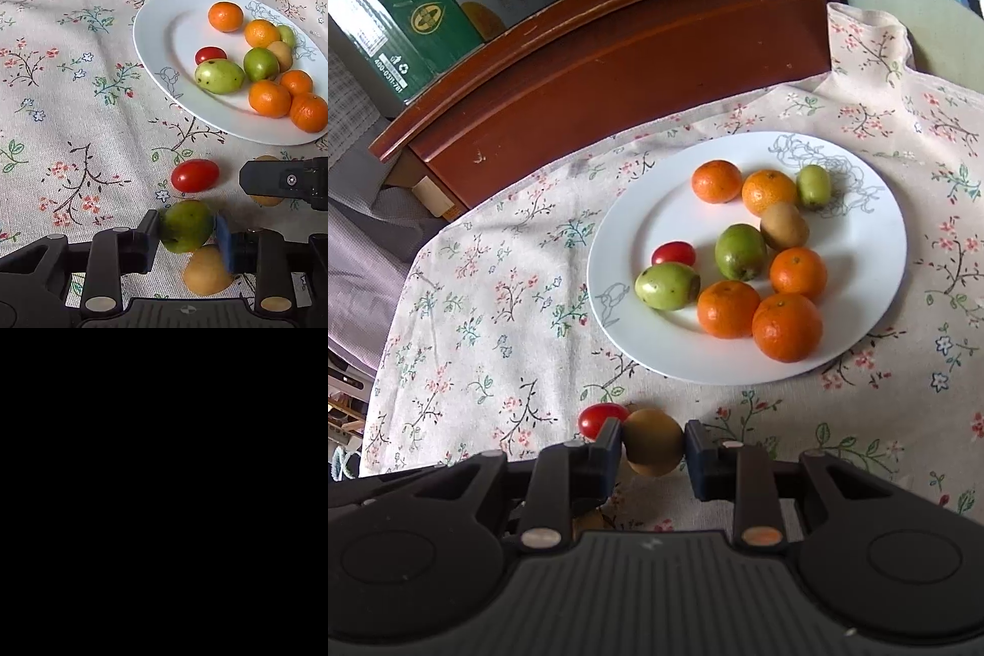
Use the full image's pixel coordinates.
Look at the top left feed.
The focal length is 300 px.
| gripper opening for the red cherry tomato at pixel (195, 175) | 20 millimeters |
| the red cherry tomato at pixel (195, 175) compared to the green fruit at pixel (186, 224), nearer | the green fruit |
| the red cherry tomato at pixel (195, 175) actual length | 31 millimeters |
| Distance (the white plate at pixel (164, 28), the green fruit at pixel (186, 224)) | 182 millimeters |
